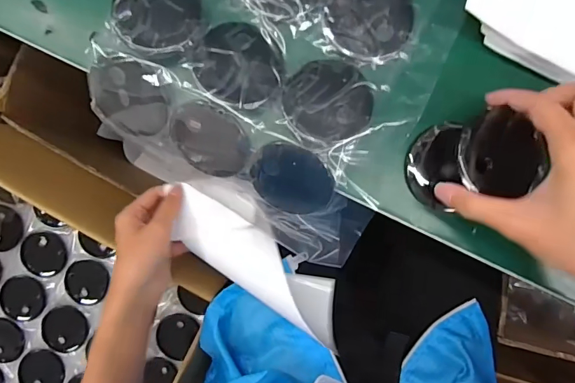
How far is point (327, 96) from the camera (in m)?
0.347
